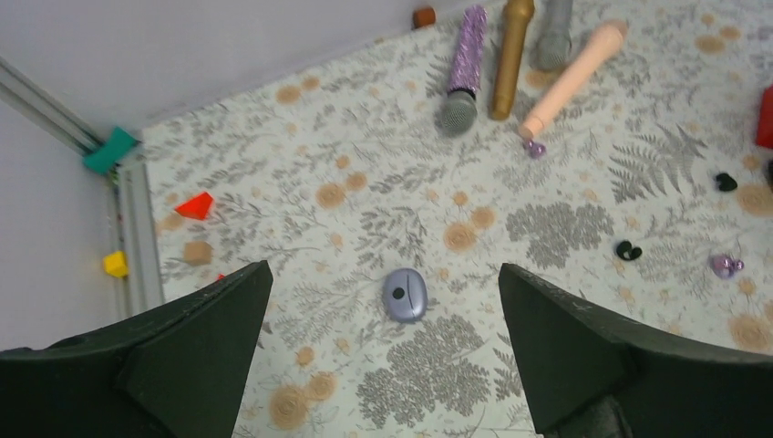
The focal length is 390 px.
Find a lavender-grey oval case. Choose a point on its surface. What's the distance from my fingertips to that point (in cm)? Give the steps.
Where the fingertips would meet: at (382, 272), depth: about 14.9 cm
Lavender-grey oval case: at (404, 294), depth: about 44.4 cm
Forward = object depth - fingertip depth = 44.4 - 14.9 = 29.5 cm
Right of the fingertips: about 2.0 cm
Down from the fingertips: about 6.2 cm
Total distance = sqrt(forward^2 + right^2 + down^2) = sqrt(29.5^2 + 2.0^2 + 6.2^2) = 30.2 cm
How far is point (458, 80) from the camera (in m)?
0.548
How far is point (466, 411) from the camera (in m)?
0.413
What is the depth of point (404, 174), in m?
0.541
